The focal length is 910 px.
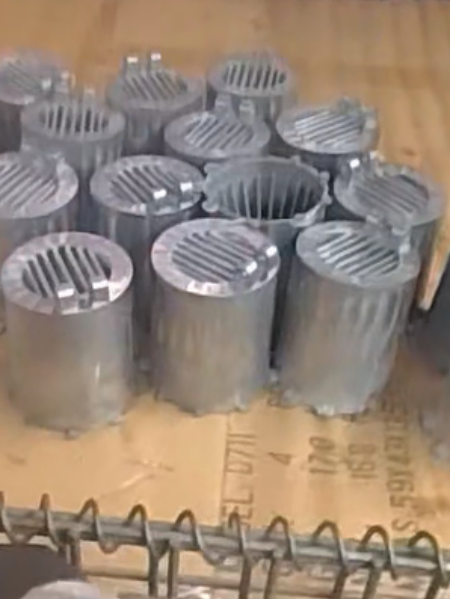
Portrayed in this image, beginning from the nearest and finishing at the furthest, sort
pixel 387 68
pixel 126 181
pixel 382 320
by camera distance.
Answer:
1. pixel 382 320
2. pixel 126 181
3. pixel 387 68

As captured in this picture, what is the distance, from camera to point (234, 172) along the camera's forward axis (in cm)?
71.2

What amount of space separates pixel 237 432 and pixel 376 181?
0.756 ft

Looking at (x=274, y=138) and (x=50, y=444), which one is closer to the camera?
(x=50, y=444)

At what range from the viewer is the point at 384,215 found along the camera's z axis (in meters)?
0.665

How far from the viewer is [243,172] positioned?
2.335ft

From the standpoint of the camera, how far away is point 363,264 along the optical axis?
2.099 feet

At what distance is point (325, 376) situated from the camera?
2.200 feet

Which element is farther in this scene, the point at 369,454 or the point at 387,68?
the point at 387,68

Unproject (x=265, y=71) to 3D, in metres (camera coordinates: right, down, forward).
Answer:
(0.037, -0.210, 0.843)

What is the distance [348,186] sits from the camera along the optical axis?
28.14 inches

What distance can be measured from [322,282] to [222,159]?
0.520 feet

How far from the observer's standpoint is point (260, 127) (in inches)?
30.44

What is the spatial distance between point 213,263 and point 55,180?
151 mm

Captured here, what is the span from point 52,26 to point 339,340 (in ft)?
2.771

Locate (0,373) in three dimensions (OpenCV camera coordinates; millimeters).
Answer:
(-166, 55, 670)

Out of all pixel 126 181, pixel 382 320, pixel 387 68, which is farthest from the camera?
pixel 387 68

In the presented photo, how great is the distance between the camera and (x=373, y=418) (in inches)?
26.24

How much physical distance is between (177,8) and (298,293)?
75.8 cm

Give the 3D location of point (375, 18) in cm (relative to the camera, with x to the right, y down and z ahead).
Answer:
(20.6, -38.5, 125.7)

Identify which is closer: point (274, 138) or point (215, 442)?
point (215, 442)

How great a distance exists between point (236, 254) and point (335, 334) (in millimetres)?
92

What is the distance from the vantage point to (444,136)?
3.481 feet
